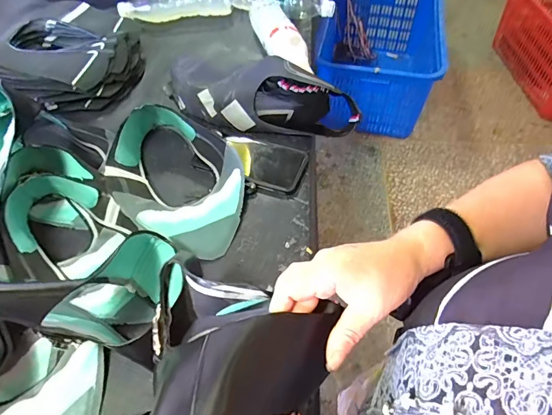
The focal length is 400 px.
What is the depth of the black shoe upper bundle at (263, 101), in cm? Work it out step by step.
Edge pixels: (166, 92), (351, 97)
Real span ≈ 30.0 cm
Span in the image = √((351 - 166)² + (97 - 92)²) = 185 px
Distance from the camera = focal length × real span / span in the image = 400 × 30.0 / 185 = 64.9 cm
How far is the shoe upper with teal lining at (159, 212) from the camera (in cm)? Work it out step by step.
Edge pixels: (109, 148), (242, 214)
Real span ≈ 20.6 cm
Span in the image = √((242 - 109)² + (214 - 148)²) = 148 px
Distance from the camera = focal length × real span / span in the image = 400 × 20.6 / 148 = 55.7 cm
